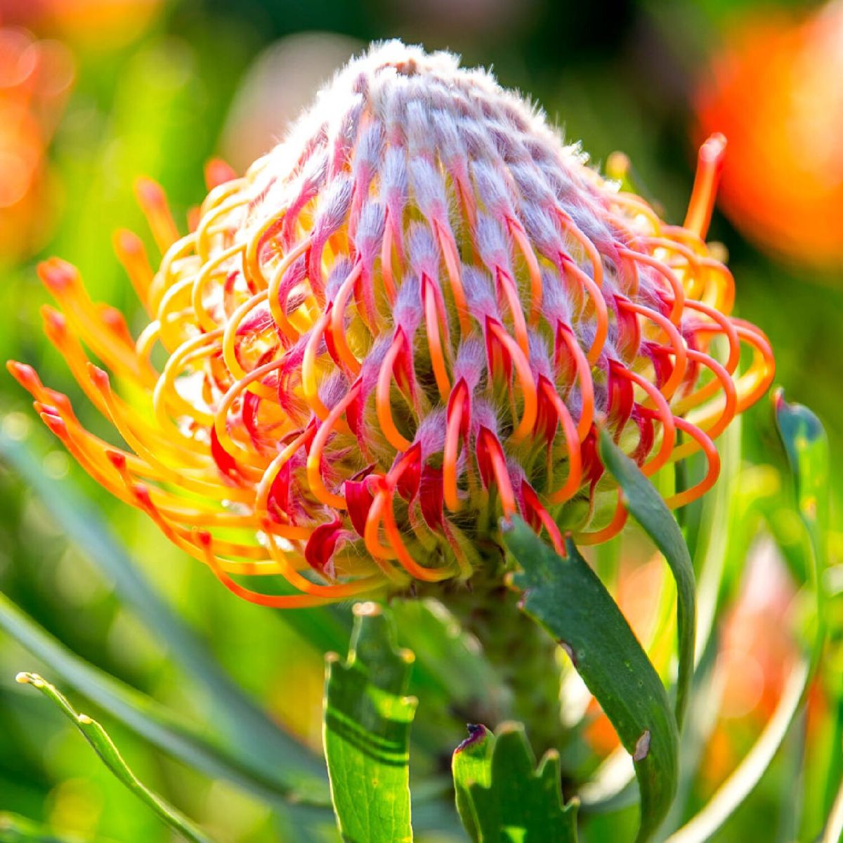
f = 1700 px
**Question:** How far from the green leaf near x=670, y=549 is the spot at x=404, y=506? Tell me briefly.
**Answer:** 3.9 centimetres

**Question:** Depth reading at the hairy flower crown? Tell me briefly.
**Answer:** It's 21.5 centimetres away.

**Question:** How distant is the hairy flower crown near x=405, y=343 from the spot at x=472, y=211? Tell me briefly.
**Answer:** ~2.1 centimetres

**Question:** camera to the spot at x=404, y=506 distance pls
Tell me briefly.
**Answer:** About 22.4 centimetres.

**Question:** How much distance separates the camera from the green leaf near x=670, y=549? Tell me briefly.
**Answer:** Maybe 20.2 centimetres.

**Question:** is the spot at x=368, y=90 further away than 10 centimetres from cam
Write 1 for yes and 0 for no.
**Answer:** 1

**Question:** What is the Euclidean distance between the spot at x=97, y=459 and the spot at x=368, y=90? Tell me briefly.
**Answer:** They're about 6.2 centimetres apart.

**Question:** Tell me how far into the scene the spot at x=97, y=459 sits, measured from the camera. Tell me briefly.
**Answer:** It's about 23.1 centimetres away.

